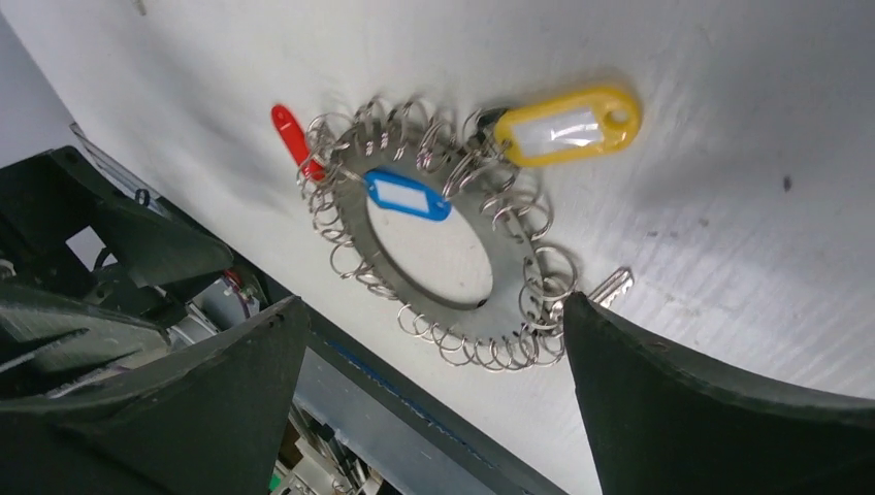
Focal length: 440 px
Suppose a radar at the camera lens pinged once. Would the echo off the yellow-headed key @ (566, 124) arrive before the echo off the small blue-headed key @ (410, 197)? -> yes
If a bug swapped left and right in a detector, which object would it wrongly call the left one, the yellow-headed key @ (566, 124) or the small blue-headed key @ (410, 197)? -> the yellow-headed key
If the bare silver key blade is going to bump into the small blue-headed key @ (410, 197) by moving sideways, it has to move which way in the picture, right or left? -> left
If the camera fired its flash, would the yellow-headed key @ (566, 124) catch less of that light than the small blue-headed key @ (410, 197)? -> no
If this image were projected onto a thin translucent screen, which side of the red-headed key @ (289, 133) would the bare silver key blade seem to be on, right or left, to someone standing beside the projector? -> right
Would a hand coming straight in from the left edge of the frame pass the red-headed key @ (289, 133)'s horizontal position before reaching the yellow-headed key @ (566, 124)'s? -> yes
